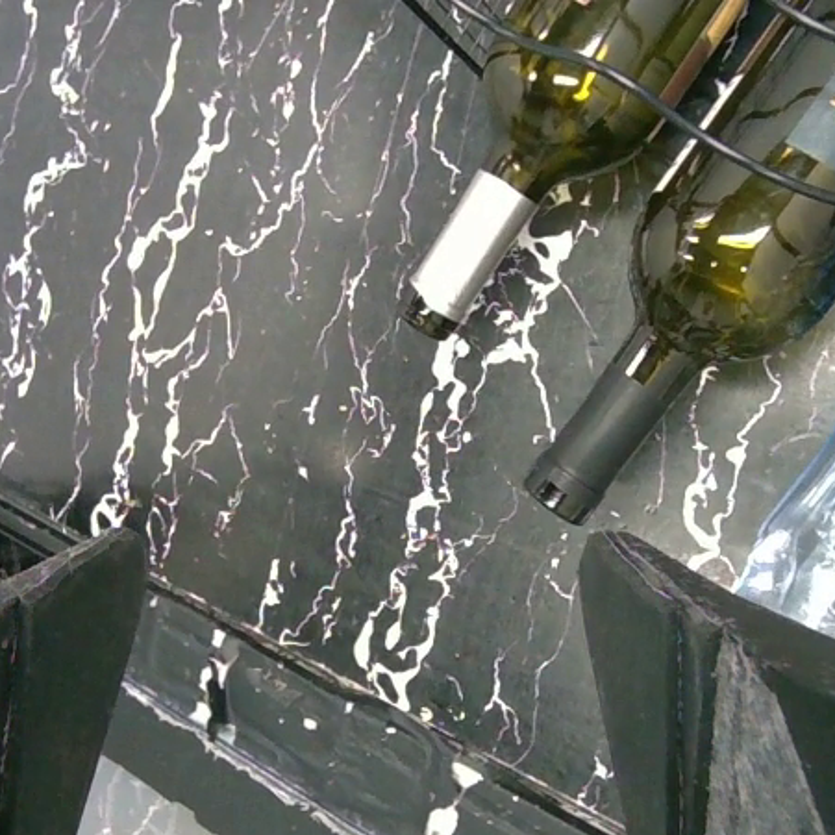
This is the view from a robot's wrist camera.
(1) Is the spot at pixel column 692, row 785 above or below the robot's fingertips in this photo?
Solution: below
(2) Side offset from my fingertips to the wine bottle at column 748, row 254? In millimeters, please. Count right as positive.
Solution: 121
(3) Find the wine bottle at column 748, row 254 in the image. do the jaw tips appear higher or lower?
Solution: lower
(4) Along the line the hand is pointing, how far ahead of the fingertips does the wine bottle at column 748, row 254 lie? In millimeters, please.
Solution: 132
